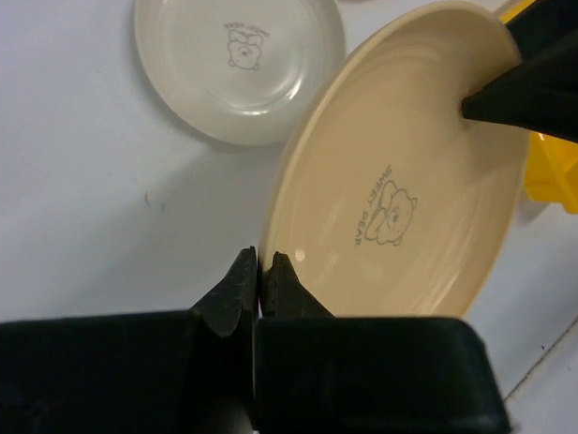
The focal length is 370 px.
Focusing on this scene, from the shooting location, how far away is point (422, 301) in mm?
226

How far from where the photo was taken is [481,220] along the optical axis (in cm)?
23.6

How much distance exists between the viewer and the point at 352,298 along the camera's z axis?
19.4 centimetres

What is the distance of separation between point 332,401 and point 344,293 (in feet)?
0.53

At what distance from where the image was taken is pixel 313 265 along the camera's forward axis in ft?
0.57

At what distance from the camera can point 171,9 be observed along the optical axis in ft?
1.10

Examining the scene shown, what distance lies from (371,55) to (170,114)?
239 millimetres

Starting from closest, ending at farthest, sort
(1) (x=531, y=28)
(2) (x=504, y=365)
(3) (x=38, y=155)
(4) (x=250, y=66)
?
(1) (x=531, y=28) → (3) (x=38, y=155) → (4) (x=250, y=66) → (2) (x=504, y=365)

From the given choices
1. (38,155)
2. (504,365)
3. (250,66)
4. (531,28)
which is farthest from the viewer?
(504,365)

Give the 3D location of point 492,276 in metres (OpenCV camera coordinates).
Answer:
(0.260, 0.076, 0.466)

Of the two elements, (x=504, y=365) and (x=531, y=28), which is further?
(x=504, y=365)

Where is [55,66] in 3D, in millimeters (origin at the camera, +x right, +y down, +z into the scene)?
(-201, -130, 312)

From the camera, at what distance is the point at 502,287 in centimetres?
47.3

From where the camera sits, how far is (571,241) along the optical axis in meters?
0.51

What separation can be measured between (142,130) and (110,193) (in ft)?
0.21

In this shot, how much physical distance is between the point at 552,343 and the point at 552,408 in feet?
0.29

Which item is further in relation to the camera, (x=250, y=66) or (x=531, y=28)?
(x=250, y=66)

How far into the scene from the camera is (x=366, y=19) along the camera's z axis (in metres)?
0.40

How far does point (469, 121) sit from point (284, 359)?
0.21 meters

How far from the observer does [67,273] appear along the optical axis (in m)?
0.32

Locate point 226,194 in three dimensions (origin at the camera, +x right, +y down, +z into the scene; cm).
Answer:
(-6.2, -2.2, 36.1)

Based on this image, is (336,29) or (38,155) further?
(336,29)
